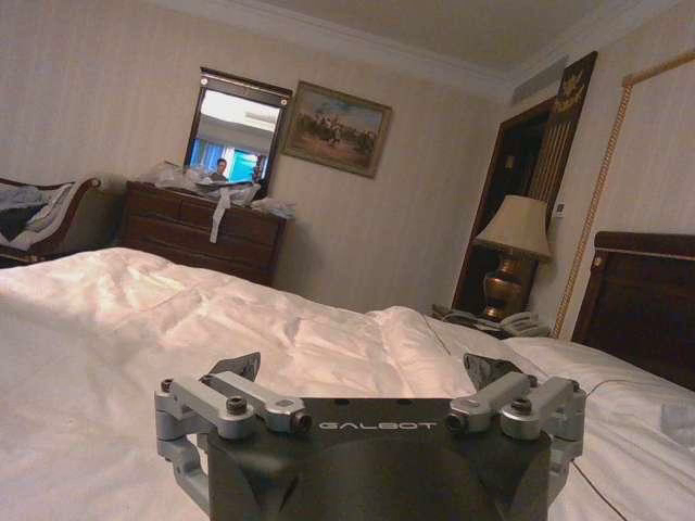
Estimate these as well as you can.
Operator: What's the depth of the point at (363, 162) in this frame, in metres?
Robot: Estimated at 3.668 metres.
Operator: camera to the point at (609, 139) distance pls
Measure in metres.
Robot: The camera is 2.205 metres from the point at (609, 139).
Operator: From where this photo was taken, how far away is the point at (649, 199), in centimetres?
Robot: I'd say 183.7 centimetres.
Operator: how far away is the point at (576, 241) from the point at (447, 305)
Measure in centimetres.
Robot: It's about 168.5 centimetres.
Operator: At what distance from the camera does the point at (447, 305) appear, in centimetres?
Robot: Roughly 386.4 centimetres from the viewpoint.
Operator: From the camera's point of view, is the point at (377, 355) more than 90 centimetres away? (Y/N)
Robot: Y
